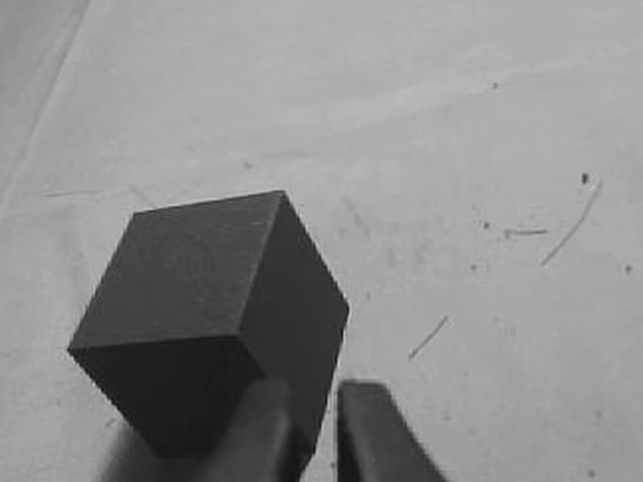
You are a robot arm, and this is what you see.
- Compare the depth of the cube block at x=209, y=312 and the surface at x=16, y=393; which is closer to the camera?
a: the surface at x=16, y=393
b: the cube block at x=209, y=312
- b
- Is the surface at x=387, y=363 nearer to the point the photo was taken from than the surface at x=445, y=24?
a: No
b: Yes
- b
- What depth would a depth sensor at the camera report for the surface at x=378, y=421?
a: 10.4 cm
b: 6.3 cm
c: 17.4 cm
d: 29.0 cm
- a
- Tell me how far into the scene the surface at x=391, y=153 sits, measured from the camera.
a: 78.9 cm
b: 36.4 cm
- b
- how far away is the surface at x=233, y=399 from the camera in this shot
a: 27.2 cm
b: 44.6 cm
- a
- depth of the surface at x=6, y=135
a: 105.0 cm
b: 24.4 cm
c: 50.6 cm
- c
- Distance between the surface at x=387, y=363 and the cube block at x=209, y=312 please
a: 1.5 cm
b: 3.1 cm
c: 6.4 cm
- c
